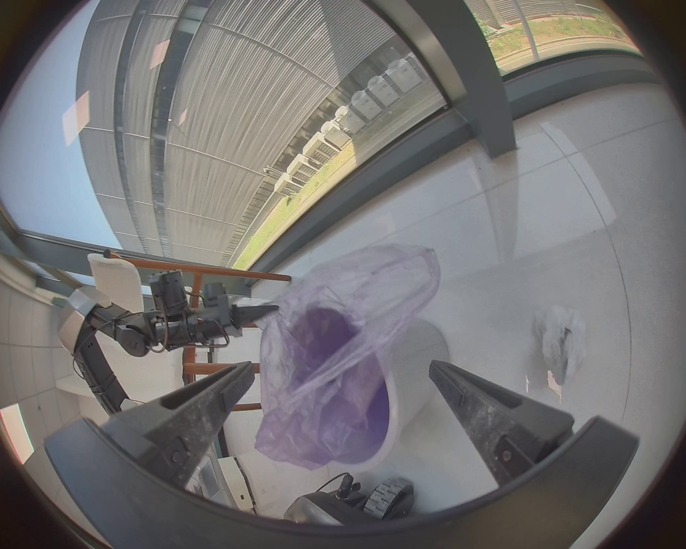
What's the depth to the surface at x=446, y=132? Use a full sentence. The distance between the lens and the surface at x=446, y=132 is 29.6 centimetres.
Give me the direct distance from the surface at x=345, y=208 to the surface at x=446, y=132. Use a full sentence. The Euclidean distance from the surface at x=345, y=208 to the surface at x=446, y=132 measures 33.9 centimetres.
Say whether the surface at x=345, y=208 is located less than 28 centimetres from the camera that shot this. No
